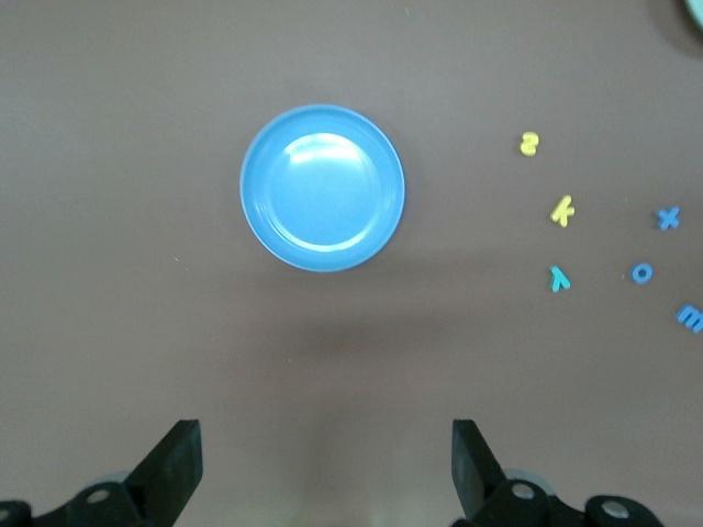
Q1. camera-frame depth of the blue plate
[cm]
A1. Somewhere near 52.5 cm.

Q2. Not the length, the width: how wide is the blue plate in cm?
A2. 19.8 cm

